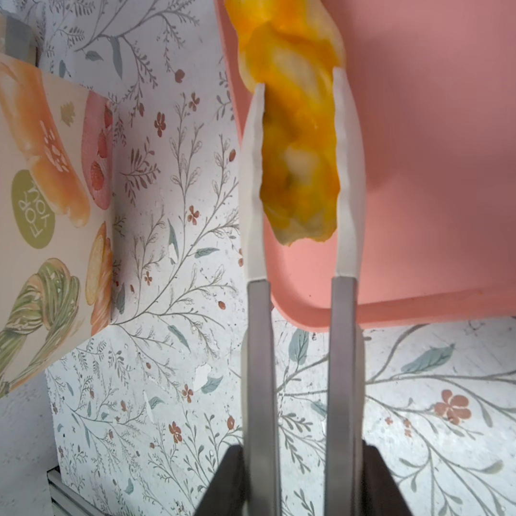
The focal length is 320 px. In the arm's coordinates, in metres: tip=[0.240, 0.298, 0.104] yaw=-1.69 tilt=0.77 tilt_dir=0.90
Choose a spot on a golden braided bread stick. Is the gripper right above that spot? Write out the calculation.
Golden braided bread stick: pixel (295, 150)
Spot straight below the gripper: (409, 375)
Gap right in the image ≈ -0.029 m
Gap up in the image ≈ 0.095 m
Image right, in the arm's axes = (cos(yaw), sin(yaw)) = (cos(-1.69), sin(-1.69)) = (-0.119, -0.993)
Image up, in the arm's axes = (-sin(yaw), cos(yaw)) = (0.993, -0.119)
Move = gap right × image right + gap up × image up = -0.029 × (-0.119, -0.993) + 0.095 × (0.993, -0.119) = (0.098, 0.017) m
Goal = tip + move = (0.240, 0.298) + (0.098, 0.017) = (0.338, 0.315) m
Distance to move = √(0.098² + 0.017²) = 0.099 m
Lined up (within 0.02 m)? 0.099 ≥ 0.02, so no
